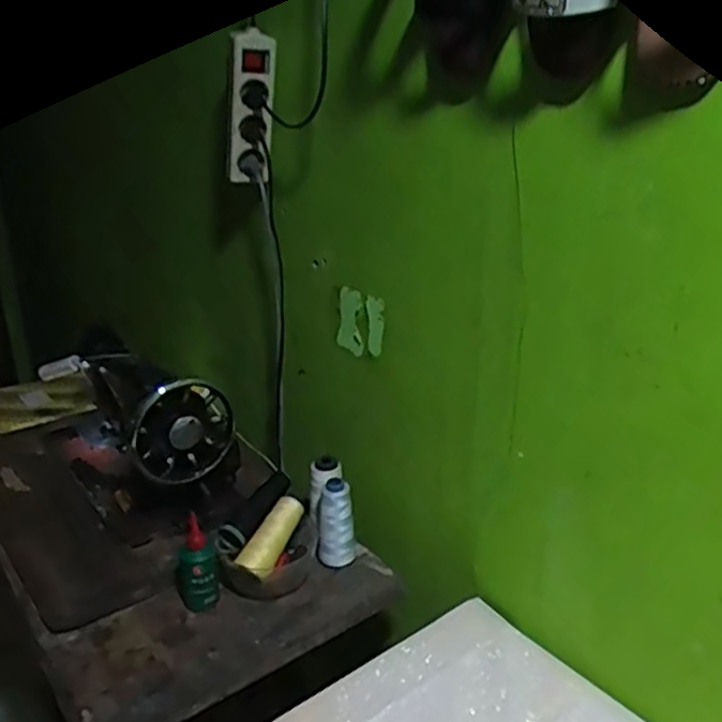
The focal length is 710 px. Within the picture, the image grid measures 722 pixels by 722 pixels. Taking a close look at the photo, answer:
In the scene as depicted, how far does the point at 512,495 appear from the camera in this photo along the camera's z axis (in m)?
0.744

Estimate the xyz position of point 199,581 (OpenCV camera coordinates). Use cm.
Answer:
(-18.1, 24.8, 79.4)

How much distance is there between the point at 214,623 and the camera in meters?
0.803

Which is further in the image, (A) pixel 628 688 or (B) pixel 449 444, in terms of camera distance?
(B) pixel 449 444

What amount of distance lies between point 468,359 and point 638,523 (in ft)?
0.750

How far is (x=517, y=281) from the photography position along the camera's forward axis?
65.5cm

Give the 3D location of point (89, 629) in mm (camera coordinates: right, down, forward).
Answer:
(-303, 299, 787)

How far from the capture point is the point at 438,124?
674 millimetres

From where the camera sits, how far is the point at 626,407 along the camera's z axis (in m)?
0.619

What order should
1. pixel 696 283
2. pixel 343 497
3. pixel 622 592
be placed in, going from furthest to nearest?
pixel 343 497
pixel 622 592
pixel 696 283

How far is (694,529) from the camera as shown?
58.9cm

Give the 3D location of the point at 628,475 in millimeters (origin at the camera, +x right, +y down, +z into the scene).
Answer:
(241, 103, 636)

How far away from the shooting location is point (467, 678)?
2.330 feet

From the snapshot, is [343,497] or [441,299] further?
[343,497]

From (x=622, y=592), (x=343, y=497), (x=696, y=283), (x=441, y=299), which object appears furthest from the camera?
(x=343, y=497)

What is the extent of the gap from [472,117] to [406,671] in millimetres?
544

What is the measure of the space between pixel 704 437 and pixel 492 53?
1.191 ft

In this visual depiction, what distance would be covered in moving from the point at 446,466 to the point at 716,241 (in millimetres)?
399

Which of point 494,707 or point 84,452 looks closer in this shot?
point 494,707

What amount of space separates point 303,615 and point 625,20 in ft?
2.179

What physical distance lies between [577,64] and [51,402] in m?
1.083

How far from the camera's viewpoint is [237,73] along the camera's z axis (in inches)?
32.01

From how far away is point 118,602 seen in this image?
2.720 ft
